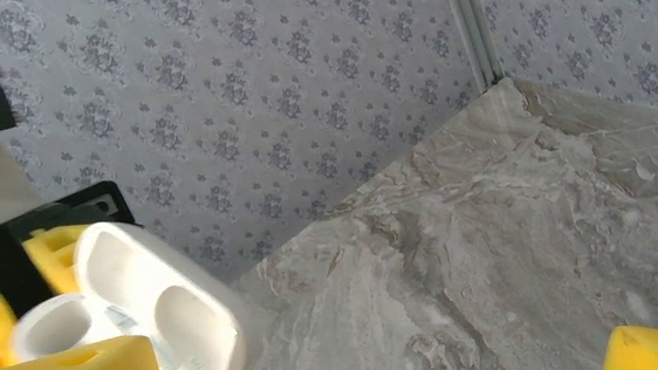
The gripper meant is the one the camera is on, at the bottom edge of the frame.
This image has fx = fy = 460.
Prompt: What's the lateral misalignment of the white case at column 142, row 289 relative to the jaws? A rough figure will do.
Response: 2 in left

